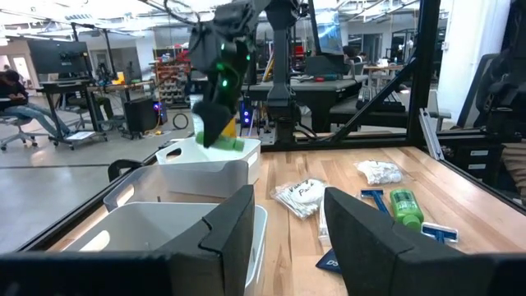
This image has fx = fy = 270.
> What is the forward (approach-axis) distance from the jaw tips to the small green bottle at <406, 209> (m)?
0.221 metres or so.
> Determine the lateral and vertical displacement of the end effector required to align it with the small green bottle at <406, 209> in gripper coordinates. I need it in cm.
Move 18.5 centimetres right and 14.6 centimetres down.
